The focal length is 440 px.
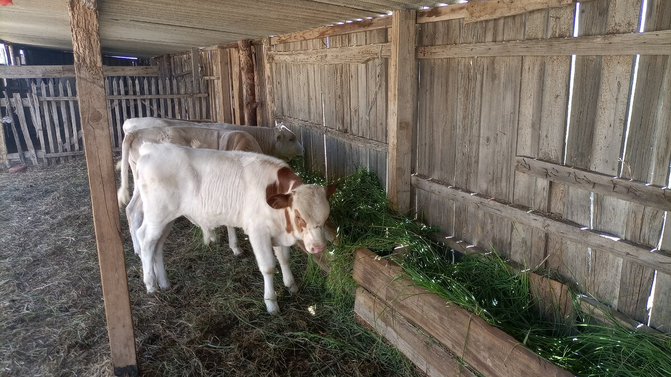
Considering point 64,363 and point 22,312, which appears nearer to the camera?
point 64,363

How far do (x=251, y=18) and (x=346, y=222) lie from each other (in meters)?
2.86

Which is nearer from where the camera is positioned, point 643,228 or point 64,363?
point 643,228

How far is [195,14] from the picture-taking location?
5.31 m

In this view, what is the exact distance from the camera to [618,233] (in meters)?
3.12

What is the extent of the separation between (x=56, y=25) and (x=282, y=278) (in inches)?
226

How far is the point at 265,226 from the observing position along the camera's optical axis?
4.45 m

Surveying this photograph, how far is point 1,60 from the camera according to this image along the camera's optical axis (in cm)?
1404

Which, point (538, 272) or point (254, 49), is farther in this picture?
point (254, 49)

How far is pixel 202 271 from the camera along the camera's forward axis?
211 inches

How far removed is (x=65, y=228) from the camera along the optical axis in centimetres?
673

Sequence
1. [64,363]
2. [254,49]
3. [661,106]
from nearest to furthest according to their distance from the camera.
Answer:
[661,106] → [64,363] → [254,49]

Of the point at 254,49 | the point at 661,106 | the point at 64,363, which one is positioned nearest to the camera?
the point at 661,106

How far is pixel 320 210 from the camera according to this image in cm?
402

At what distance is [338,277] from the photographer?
14.9ft

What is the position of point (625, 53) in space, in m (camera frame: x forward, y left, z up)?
(2.83, -1.86, 0.87)

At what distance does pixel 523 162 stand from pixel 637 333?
146cm

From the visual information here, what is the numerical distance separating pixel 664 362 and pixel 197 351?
3.41m

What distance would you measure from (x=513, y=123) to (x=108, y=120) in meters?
3.12

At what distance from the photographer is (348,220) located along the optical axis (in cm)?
488

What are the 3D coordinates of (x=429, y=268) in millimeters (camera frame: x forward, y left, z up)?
(4102, -876, -749)

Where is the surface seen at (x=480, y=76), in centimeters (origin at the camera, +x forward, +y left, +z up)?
(395, -130, 101)

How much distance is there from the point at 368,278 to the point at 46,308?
3.25m
